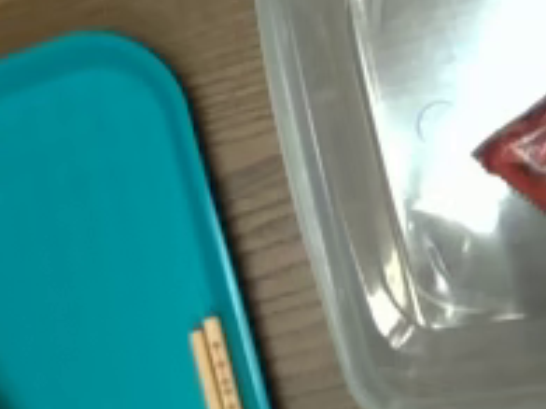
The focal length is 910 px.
- depth of pixel [119, 43]: 39 centimeters.
- pixel [253, 211] camera range: 39 centimeters.
- distance from camera to pixel [166, 65]: 40 centimeters.
- pixel [208, 79] camera depth: 39 centimeters.
- pixel [539, 337] → pixel [119, 43] length: 21 centimeters.
- camera depth of pixel [539, 337]: 36 centimeters.
